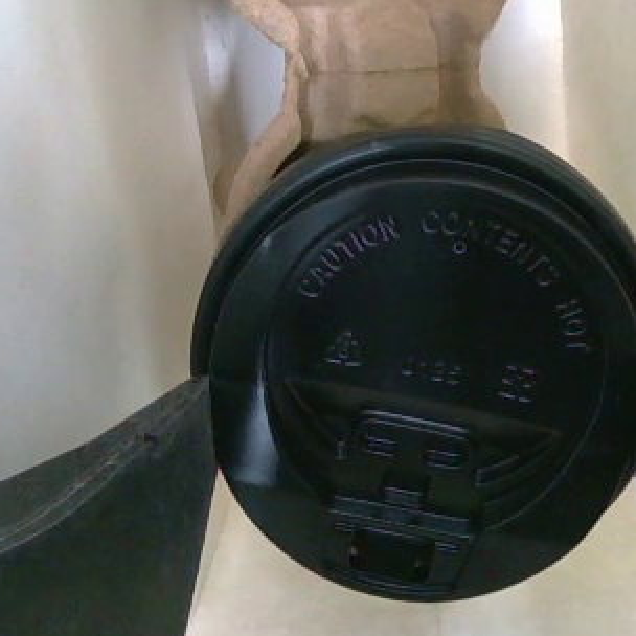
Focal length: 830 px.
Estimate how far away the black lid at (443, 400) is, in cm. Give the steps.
True size: about 8.7 cm
Opposite edges: (373, 137), (494, 588)
Size in the image = sqrt((494 - 373)^2 + (588 - 137)^2) = 467 px
Distance from the camera = focal length * true size / size in the image = 830 * 8.7 / 467 = 15.5 cm
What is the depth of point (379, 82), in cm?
20.4
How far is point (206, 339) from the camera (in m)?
0.144
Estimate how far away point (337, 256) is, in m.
0.138
